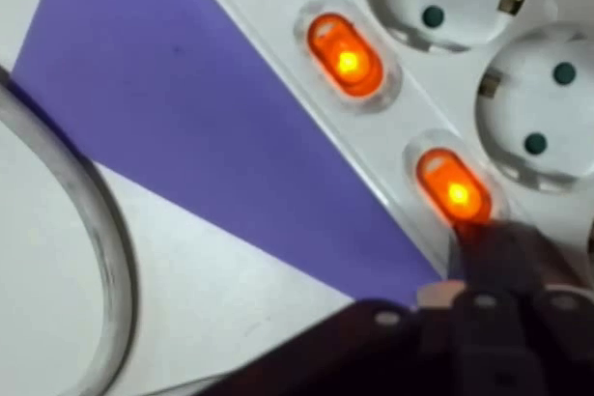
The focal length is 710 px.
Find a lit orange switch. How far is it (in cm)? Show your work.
Location: (454, 182)
Endpoints: (434, 206), (473, 172)
Size in pixels = sqrt((473 - 434)^2 + (206 - 172)^2) = 52 px
True size ≈ 1.2 cm
Distance from the camera = focal length * true size / size in pixels = 710 * 1.2 / 52 = 16.4 cm
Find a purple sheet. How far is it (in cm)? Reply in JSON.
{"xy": [163, 55], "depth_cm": 21.5}
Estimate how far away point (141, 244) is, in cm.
22.4
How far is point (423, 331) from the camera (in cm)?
12.6
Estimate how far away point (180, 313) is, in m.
0.226
